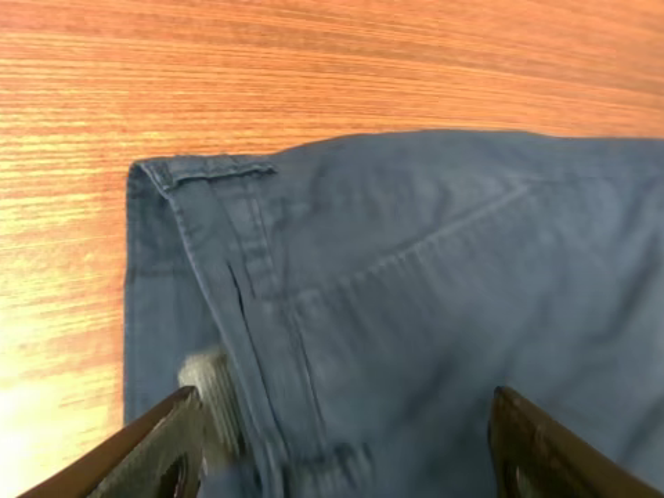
(1) How far is it, along the gripper's heading, from the fingertips to the blue garment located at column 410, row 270? Use centimetres.
Solution: 11.0
(2) Does the blue garment appear on the right-hand side relative to the gripper?
Solution: Yes.
